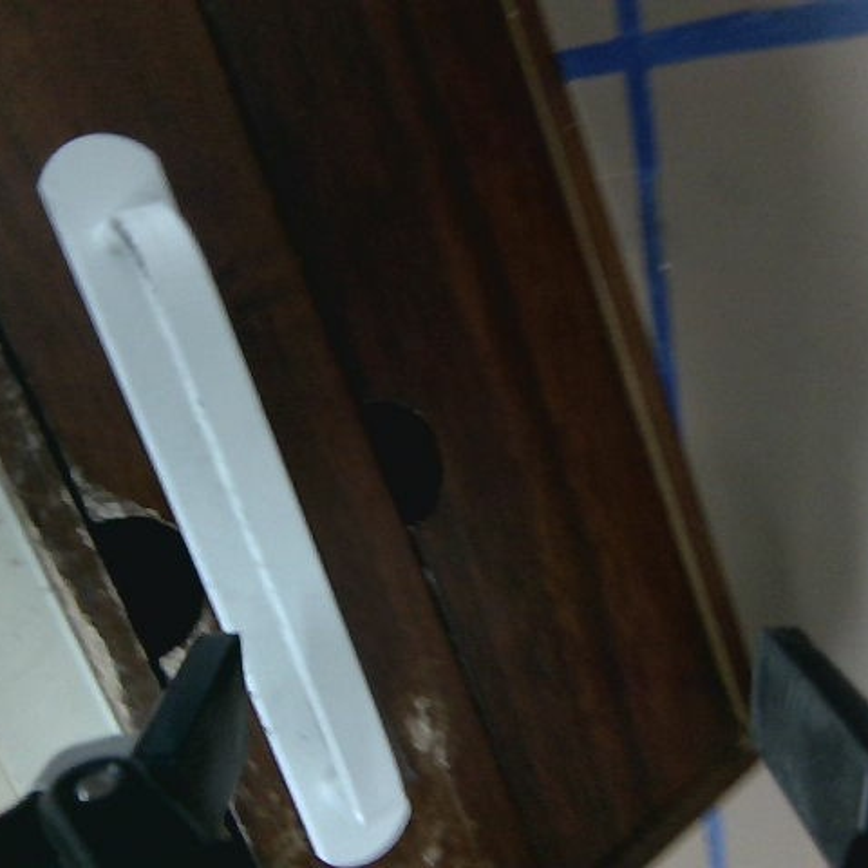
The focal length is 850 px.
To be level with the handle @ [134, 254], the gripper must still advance 4 cm.
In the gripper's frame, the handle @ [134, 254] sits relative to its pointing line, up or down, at 7 cm up.
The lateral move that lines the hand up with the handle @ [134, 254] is 8 cm to the left.
